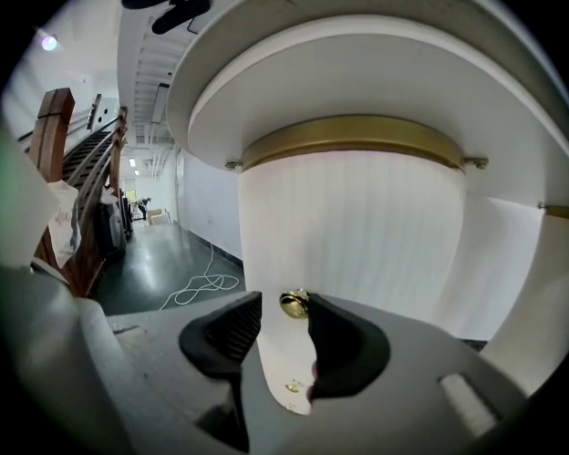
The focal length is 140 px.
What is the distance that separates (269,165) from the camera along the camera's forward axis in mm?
108

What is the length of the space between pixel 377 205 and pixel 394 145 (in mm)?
42

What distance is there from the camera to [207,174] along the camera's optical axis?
1.44 m

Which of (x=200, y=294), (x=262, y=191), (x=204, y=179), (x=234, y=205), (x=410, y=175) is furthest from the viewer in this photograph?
(x=204, y=179)

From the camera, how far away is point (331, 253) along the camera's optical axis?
0.315 feet

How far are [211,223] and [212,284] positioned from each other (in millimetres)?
802

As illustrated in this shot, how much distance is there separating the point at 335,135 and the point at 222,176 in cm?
136.9

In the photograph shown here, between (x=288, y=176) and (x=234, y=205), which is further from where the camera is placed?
(x=234, y=205)

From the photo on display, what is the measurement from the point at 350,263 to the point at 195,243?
91.24 inches

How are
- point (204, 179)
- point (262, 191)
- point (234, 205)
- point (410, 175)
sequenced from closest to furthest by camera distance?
1. point (410, 175)
2. point (262, 191)
3. point (234, 205)
4. point (204, 179)

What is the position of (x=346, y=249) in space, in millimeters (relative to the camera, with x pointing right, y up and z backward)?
(43, -15, -92)

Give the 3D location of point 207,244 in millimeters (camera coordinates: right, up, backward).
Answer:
(-1043, -234, -1723)

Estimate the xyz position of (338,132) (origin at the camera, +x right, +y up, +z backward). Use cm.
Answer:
(3.6, 6.3, -7.8)

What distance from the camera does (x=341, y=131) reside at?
77mm

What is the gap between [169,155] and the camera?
3.25 m

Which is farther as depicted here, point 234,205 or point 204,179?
point 204,179

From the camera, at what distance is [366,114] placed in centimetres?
6.8

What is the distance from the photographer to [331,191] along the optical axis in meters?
0.09

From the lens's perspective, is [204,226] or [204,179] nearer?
[204,179]

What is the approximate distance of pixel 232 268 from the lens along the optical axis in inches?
49.27

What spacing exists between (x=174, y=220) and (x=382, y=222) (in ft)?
15.11

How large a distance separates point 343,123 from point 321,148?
0.02 metres

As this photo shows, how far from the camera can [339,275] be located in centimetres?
9.5
